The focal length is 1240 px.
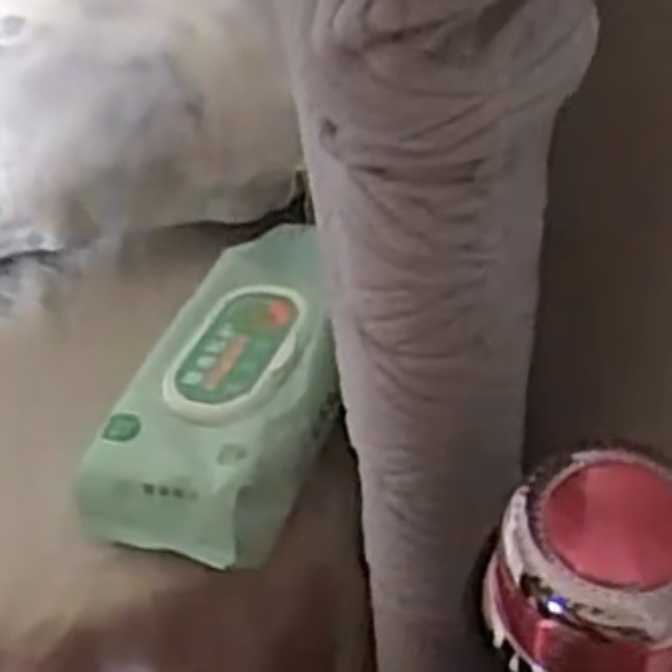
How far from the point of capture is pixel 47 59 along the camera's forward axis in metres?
0.78

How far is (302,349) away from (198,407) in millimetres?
69

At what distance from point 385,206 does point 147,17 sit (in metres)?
0.45

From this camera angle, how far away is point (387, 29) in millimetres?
341

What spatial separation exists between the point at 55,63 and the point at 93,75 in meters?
0.03

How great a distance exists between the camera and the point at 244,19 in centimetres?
77.4

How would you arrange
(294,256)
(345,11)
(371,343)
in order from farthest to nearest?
(294,256), (371,343), (345,11)

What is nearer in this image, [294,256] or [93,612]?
[93,612]

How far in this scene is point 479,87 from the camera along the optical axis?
35.2cm

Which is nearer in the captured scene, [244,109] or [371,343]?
[371,343]

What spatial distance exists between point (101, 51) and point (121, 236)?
0.392 feet

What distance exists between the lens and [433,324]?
429 millimetres

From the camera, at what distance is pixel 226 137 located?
77.5 cm

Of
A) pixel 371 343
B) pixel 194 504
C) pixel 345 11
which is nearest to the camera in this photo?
pixel 345 11

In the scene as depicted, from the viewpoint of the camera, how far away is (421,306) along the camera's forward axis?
422 millimetres

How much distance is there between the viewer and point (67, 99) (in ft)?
2.56

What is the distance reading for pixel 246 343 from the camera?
2.255 feet

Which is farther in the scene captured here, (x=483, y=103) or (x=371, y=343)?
(x=371, y=343)

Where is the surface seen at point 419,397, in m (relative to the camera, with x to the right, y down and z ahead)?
(0.031, 0.023, 0.464)

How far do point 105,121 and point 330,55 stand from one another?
1.486ft

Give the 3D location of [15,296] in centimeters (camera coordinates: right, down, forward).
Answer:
(-21.1, -2.6, 80.9)

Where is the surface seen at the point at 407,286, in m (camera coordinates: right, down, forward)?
(0.024, -0.016, 0.416)

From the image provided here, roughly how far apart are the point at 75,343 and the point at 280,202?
15.8 cm
